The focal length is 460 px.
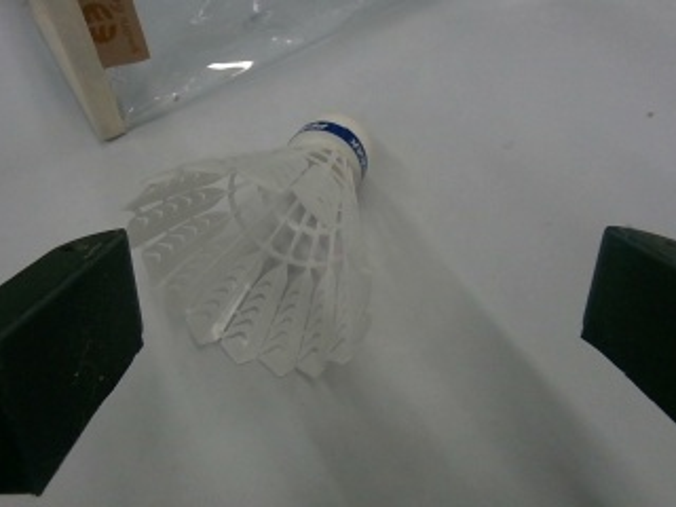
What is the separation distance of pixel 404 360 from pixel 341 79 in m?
0.122

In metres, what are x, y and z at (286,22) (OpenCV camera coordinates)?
(-0.025, -0.111, 0.218)

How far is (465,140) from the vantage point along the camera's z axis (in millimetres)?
166

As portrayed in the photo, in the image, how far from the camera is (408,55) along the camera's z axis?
0.194 meters

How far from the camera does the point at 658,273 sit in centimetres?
7.6

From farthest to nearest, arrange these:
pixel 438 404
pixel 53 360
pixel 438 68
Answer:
pixel 438 68, pixel 438 404, pixel 53 360

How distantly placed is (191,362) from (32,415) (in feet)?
0.236

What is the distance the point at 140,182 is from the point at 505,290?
13.4 centimetres

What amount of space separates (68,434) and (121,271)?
2.8 cm

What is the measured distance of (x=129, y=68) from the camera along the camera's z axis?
0.205 m

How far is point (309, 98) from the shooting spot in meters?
0.187

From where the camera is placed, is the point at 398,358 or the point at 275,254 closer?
the point at 398,358

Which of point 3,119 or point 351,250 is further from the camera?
point 3,119

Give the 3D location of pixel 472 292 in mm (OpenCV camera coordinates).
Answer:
(39, 11, 134)

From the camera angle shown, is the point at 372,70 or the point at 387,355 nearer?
the point at 387,355

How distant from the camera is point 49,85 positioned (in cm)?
21.2

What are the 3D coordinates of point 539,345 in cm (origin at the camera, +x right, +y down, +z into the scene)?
(5.4, 2.5, 12.4)

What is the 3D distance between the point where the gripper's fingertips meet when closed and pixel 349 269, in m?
0.030

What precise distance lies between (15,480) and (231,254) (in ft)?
0.309

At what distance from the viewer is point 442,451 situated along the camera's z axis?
11.3 centimetres

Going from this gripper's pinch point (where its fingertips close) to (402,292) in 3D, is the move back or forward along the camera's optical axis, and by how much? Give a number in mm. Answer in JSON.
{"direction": "forward", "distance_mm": 24}

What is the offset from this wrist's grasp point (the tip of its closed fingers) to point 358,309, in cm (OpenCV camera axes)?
(-0.1, 1.0, 2.2)

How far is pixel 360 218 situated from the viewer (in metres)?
0.152

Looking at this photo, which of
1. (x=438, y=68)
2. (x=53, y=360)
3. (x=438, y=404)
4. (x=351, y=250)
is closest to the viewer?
(x=53, y=360)

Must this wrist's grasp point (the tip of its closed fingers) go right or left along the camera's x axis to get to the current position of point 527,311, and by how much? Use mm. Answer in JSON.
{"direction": "right", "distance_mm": 46}

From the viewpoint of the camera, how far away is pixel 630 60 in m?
0.178
